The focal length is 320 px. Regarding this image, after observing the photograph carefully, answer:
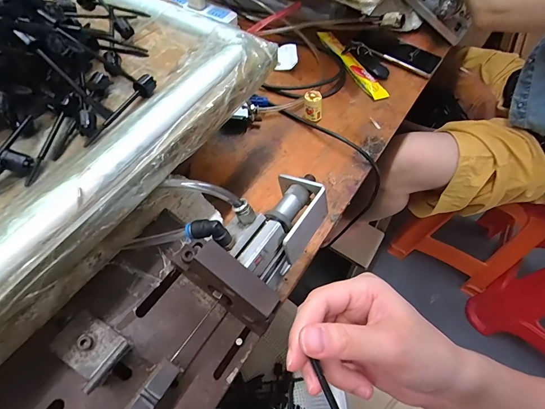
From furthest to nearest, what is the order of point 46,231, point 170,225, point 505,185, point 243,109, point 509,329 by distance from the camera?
point 509,329, point 505,185, point 243,109, point 170,225, point 46,231

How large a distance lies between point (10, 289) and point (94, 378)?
76 millimetres

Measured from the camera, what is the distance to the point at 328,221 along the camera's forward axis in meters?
0.396

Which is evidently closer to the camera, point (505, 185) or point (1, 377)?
point (1, 377)

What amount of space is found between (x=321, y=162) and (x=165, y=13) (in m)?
0.256

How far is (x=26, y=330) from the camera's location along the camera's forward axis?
0.836ft

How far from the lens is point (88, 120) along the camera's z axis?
0.817 feet

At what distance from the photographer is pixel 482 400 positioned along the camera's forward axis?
21.5cm

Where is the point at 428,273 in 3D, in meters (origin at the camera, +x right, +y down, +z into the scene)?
(0.565, 0.249, 1.165)

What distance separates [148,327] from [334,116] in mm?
397

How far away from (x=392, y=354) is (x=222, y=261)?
128 mm

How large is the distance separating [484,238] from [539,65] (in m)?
0.880

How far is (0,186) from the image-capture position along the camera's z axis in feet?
0.752

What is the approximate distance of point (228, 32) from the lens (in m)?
0.335

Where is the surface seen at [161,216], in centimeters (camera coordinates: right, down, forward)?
(-10.7, 1.1, 30.9)

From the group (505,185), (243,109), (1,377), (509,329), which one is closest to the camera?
(1,377)

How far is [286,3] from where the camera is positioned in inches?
23.62

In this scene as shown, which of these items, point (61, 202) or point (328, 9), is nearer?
point (61, 202)

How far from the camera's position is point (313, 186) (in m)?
0.322

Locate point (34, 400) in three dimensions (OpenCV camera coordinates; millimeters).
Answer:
(-170, 140, 229)

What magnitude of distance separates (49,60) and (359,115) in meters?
0.411

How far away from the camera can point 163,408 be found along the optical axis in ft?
0.829
